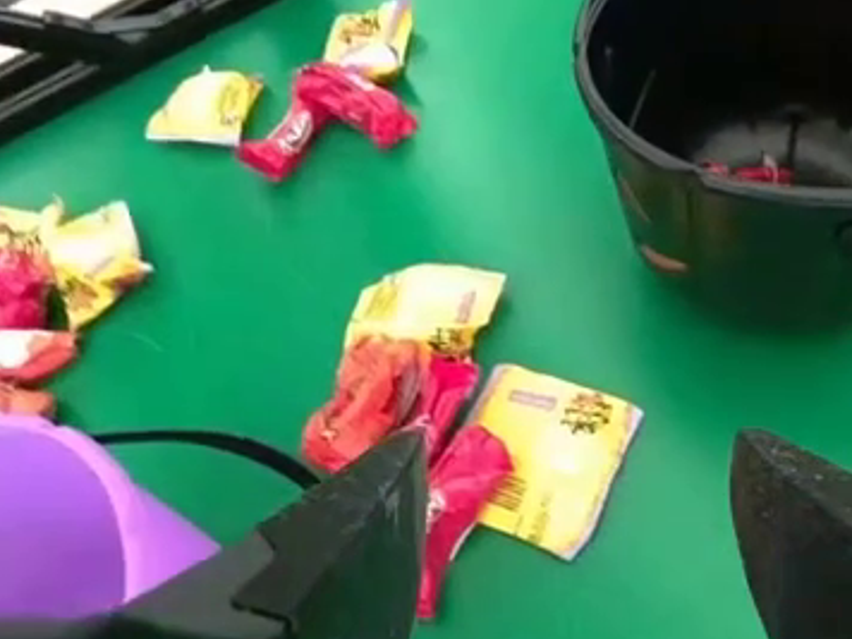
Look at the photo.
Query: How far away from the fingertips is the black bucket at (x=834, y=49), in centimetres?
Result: Something like 34.8 centimetres.
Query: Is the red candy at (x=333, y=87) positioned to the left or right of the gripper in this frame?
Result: My answer: left.
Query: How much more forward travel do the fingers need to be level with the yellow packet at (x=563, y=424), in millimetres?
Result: Close to 234 millimetres.
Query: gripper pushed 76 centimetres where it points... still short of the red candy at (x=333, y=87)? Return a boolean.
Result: False
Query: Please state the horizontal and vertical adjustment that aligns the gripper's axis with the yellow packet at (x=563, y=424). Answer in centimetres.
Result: The gripper should go 1.5 centimetres to the right and 11.4 centimetres down.
